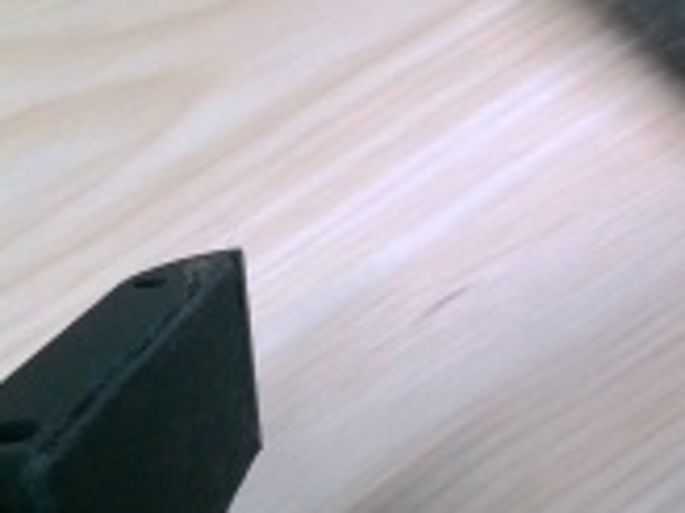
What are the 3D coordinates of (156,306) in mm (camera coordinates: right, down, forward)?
(-16, 4, 85)

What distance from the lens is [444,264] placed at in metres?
0.134

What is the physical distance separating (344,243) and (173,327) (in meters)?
0.058

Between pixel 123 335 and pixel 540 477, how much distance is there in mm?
59

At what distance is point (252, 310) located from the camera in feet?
0.443

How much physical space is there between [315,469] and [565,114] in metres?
0.069

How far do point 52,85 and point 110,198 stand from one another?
27 mm

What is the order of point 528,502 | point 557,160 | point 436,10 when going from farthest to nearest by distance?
point 436,10
point 557,160
point 528,502

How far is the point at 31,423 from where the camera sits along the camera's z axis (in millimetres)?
70

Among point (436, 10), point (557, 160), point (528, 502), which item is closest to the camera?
point (528, 502)

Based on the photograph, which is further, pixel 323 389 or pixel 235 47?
pixel 235 47

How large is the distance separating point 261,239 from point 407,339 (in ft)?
0.092

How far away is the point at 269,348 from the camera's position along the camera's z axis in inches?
5.16

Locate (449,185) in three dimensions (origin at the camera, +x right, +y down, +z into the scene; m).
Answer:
(0.017, -0.011, 0.141)

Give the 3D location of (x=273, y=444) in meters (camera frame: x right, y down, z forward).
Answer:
(-0.008, 0.025, 0.124)

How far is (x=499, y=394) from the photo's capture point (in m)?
0.122

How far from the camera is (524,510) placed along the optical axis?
113 millimetres

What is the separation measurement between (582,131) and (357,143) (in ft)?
0.119

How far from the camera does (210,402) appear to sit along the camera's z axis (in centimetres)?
8.9

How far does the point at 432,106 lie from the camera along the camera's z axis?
0.491 ft

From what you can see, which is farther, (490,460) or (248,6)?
(248,6)

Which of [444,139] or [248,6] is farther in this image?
[248,6]

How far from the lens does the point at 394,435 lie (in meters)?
0.121
